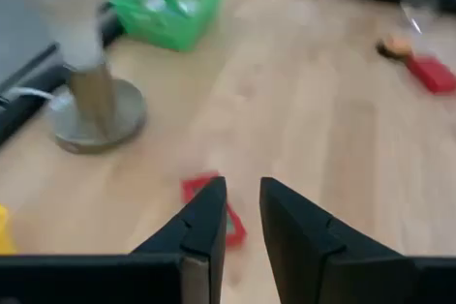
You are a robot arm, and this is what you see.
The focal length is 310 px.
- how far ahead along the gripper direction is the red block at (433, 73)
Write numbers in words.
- Eleven inches.
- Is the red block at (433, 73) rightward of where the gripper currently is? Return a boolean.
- True
